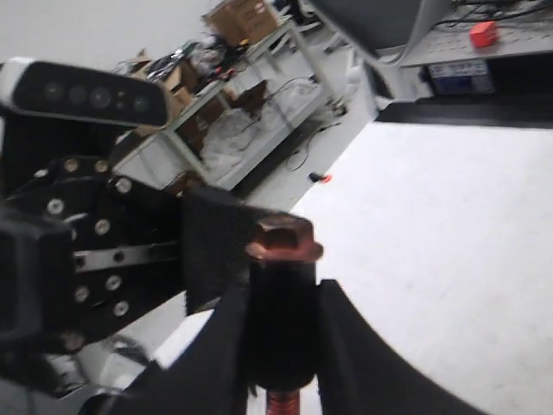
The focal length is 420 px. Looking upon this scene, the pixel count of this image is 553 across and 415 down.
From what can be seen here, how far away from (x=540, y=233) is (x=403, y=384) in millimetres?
517

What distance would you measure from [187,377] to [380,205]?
0.656m

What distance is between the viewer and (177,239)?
214 mm

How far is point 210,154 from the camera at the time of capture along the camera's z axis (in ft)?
9.708

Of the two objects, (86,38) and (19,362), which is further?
(86,38)

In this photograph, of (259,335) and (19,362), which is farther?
(19,362)

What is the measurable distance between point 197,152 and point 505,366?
9.113 feet

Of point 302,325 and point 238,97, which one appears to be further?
point 238,97

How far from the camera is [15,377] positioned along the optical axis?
0.686ft

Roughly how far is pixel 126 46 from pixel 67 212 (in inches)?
161.27

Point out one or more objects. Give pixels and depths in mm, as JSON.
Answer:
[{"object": "bolt", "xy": [283, 240], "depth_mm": 102}, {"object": "black sleeve", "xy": [276, 333], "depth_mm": 103}]

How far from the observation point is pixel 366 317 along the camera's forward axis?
21.61 inches

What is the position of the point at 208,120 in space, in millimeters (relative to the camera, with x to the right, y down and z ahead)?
(-542, -521, 3230)

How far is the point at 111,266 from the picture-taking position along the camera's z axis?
0.182 m

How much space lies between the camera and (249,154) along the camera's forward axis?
2.816m

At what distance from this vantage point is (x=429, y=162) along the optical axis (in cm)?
72.2

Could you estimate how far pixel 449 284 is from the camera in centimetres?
51.7

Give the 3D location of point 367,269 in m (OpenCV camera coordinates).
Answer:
(0.126, 0.115, 0.612)
